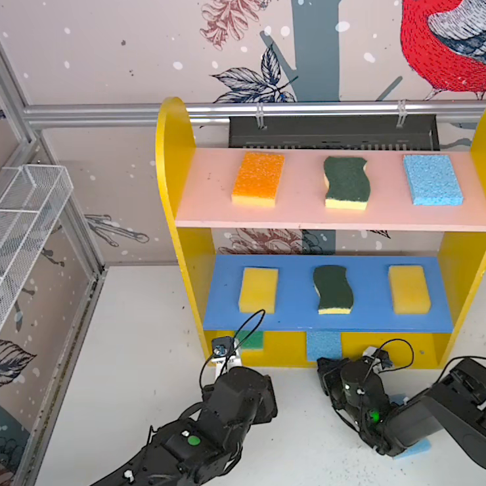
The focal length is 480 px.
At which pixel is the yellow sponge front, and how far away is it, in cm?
(411, 292), 96.2 cm
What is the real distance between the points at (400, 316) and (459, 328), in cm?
11.5
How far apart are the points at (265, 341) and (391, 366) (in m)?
0.283
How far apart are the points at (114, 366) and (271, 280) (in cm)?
39.9
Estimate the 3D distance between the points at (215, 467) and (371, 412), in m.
0.314
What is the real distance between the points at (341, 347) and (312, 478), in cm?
28.4
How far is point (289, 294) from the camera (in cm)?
96.0
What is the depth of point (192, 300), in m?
0.872
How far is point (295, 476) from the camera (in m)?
0.884
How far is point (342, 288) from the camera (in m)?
0.972
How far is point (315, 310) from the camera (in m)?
0.945
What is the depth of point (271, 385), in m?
0.760
